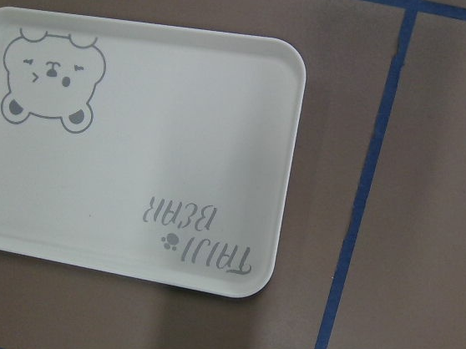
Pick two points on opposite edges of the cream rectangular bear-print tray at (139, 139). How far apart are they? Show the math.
True size ~ 22.5 cm
Edges: (117, 273), (146, 24)
Size in the image = sqrt((146 - 117)**2 + (273 - 24)**2) = 251 px
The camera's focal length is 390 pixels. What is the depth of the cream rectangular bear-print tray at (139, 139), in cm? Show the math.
Depth = focal length * true size / size in the image = 390 * 22.5 / 251 = 35.0 cm
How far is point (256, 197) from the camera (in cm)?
33.9
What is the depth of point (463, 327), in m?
0.320
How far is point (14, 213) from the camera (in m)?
0.365
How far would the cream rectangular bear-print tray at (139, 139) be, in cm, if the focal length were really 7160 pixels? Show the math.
Depth = focal length * true size / size in the image = 7160 * 22.5 / 251 = 641.8 cm
